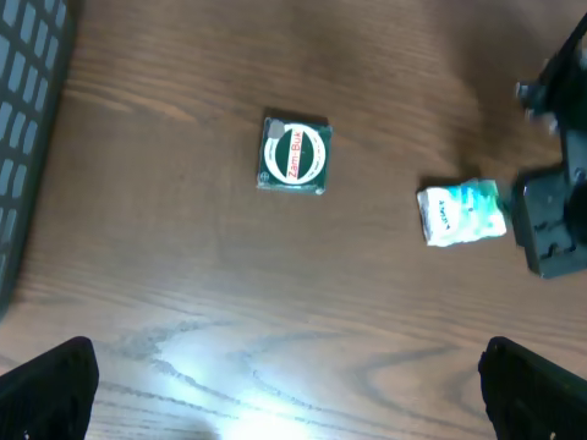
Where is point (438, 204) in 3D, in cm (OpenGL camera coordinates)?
(13.6, 1.4, -37.7)

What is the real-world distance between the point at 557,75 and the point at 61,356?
0.958 feet

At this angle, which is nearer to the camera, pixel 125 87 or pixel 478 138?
pixel 125 87

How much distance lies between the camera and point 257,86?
388mm

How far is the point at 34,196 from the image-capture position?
0.353 meters

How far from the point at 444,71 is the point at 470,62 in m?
0.030

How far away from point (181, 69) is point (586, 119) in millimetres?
327

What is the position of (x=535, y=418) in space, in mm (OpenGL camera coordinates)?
(47, -39, -78)

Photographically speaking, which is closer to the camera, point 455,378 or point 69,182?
point 69,182

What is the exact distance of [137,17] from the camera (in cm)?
37.9

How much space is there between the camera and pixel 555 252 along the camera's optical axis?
0.249 meters

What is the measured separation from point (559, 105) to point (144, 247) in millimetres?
338

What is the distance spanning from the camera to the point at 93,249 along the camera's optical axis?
0.359m

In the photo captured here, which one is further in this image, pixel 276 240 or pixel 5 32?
pixel 276 240

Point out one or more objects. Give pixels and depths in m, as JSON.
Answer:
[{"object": "round label", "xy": [292, 155], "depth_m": 0.363}]

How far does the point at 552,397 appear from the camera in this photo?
0.071 metres

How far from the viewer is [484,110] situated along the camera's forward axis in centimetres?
41.3

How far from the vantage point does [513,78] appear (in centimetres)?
42.0
